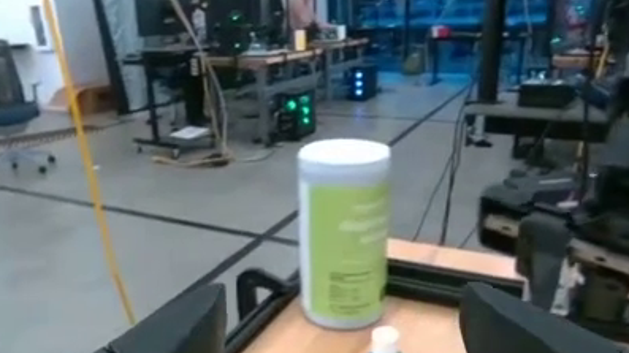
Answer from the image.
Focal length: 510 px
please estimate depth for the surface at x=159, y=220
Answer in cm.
319 centimeters
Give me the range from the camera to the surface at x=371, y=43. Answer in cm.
599 centimeters
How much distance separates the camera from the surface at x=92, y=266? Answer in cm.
261 centimeters
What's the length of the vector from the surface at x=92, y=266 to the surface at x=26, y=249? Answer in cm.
52 centimeters
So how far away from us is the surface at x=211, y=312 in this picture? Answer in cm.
9 centimeters
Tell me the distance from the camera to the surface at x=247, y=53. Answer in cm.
489 centimeters
